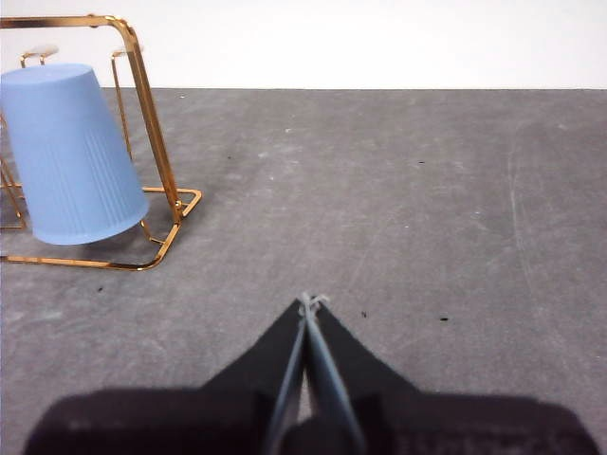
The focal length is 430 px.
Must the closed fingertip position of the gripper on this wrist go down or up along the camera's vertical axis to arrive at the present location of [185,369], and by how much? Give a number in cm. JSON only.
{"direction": "down", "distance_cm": 6.0}

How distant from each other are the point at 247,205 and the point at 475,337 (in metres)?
0.239

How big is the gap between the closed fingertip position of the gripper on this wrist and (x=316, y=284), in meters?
0.184

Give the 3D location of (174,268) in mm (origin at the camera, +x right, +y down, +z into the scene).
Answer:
(-107, 34, 338)

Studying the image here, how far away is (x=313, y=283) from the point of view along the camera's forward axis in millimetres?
318

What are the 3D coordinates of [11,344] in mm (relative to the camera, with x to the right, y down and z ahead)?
(-194, 77, 277)

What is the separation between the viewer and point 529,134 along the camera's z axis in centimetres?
53.5

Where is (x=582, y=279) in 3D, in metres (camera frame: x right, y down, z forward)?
(0.198, 0.039, 0.313)

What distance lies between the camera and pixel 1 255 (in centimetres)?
36.0

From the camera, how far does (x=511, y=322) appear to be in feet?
0.919

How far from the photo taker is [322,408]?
9.8cm

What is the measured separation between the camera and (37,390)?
0.248m

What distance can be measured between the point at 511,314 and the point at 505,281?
0.034m

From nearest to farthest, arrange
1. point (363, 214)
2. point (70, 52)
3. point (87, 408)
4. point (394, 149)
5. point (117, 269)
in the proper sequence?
1. point (87, 408)
2. point (117, 269)
3. point (363, 214)
4. point (394, 149)
5. point (70, 52)

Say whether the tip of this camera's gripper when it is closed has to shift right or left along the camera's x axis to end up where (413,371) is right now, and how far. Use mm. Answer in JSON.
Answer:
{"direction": "right", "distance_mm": 60}

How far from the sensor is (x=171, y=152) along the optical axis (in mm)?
527

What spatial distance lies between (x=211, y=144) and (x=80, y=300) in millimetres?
283

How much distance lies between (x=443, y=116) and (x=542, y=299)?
36.7 cm

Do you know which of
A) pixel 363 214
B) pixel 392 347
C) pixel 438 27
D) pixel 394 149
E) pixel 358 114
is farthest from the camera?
pixel 438 27

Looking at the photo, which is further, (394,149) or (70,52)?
(70,52)

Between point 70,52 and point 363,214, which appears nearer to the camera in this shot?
point 363,214

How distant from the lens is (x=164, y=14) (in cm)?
69.8

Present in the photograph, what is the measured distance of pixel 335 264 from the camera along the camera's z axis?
0.336 metres

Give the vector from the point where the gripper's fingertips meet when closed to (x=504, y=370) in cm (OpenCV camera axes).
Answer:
(11.3, 5.8, 11.7)

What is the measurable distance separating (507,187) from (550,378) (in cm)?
23.1

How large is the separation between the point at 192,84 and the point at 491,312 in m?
0.651

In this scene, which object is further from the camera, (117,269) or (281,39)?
(281,39)
